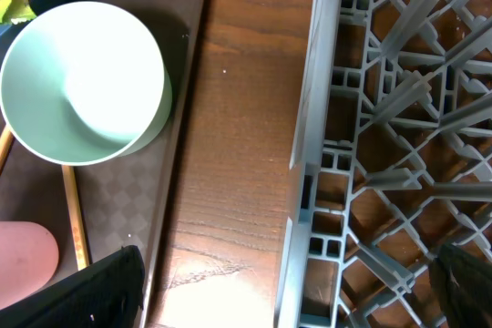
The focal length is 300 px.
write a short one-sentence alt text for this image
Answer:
a grey rack and some pastel-coloured kitchenware on a wooden tabletop, seen from a gripper's camera.
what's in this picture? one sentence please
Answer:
a grey plastic rack stands on a brown wooden surface, with a mint green bowl or cup and a rounded pink item on a dark tray or mat to the left, and dark gripper tips at the bottom corners.
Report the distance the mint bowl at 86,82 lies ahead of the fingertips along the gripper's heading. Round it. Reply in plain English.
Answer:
The remaining forward travel before the fingers are even with the mint bowl at 86,82 is 7 inches.
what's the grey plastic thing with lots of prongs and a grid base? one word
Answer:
rack
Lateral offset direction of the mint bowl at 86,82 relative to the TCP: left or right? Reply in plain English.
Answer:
To reach the mint bowl at 86,82, the hand has to go left.
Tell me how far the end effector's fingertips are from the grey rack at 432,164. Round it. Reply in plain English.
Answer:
Measured from the fingertips, the grey rack at 432,164 is 8 inches away.
